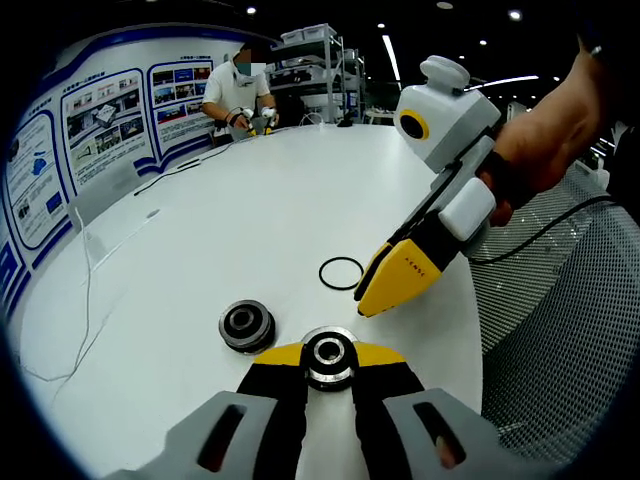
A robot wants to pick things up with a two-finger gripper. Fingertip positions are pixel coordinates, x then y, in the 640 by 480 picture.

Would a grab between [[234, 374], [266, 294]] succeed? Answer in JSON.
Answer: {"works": true}

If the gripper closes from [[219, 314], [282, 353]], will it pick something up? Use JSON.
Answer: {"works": true}

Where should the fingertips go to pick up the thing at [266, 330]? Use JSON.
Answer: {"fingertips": [[216, 350], [282, 309]]}

